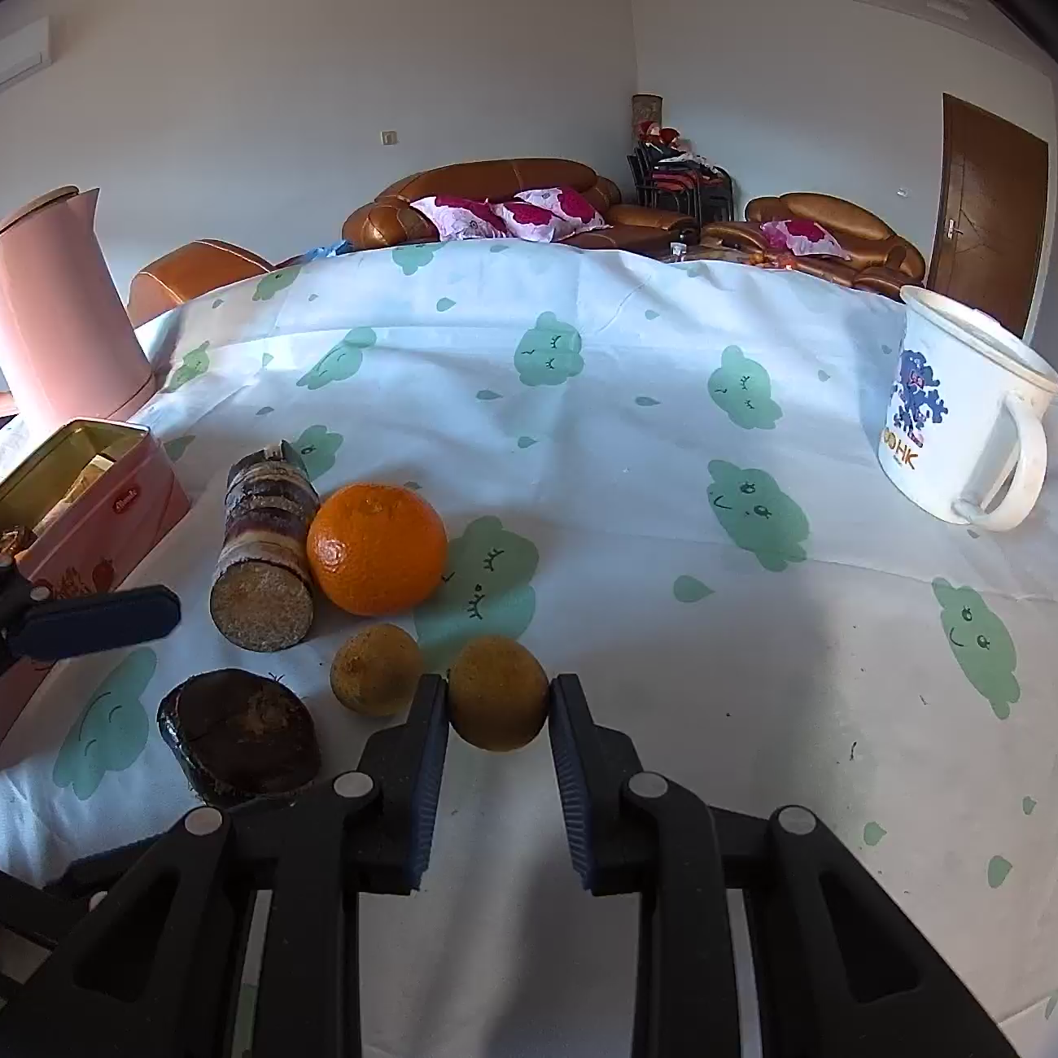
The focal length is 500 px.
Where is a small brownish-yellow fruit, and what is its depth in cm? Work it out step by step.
Location: (495, 681)
Endpoints: (498, 636), (498, 750)
Size in pixels = 750 − 636 = 114 px
Real size ≈ 2.7 cm
Depth = focal length × real size / size in pixels = 500 × 2.7 / 114 = 11.8 cm
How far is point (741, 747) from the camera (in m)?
0.121
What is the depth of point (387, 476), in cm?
22.1
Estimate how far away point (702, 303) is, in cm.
26.4
